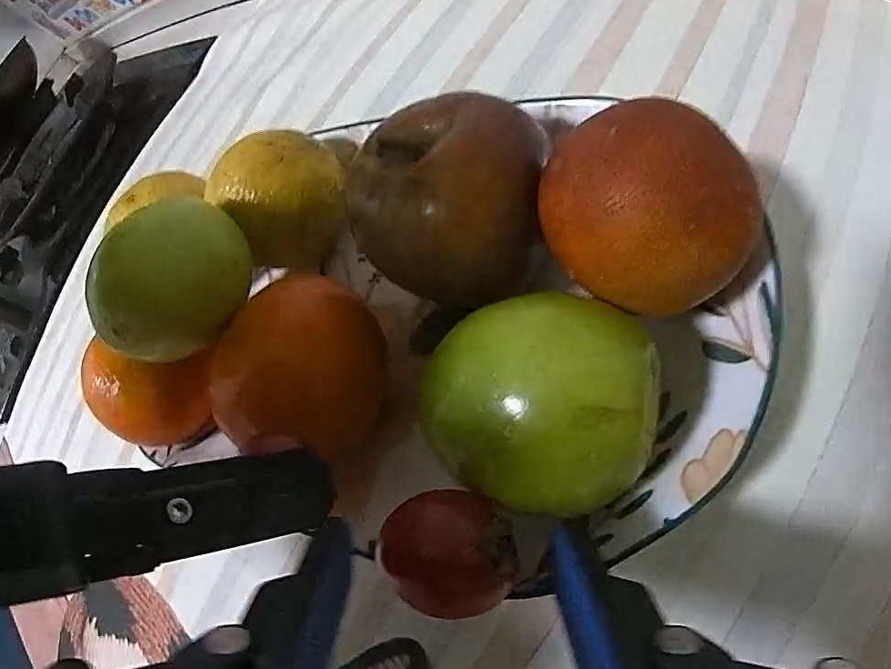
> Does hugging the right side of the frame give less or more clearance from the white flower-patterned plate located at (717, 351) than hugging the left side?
less
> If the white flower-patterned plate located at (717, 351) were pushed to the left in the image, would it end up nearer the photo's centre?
yes
